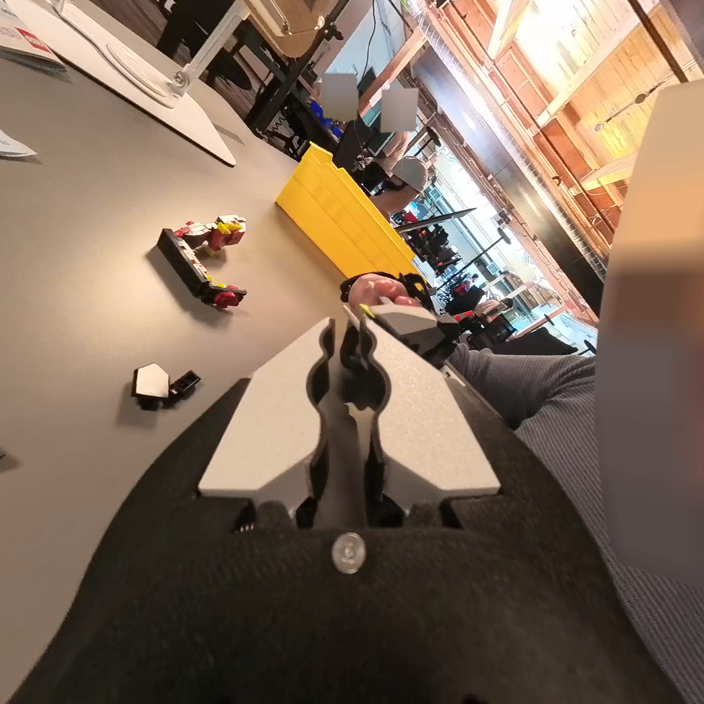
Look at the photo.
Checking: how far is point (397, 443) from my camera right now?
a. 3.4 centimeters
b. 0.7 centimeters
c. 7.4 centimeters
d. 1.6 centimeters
c. 7.4 centimeters
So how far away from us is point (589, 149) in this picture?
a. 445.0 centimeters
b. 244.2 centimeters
a. 445.0 centimeters
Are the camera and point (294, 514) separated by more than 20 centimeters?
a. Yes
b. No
b. No
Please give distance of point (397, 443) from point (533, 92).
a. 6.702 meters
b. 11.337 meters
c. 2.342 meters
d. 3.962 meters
a. 6.702 meters
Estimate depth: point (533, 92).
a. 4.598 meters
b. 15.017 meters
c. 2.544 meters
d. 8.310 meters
a. 4.598 meters
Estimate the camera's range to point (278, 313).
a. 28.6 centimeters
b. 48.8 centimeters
a. 28.6 centimeters
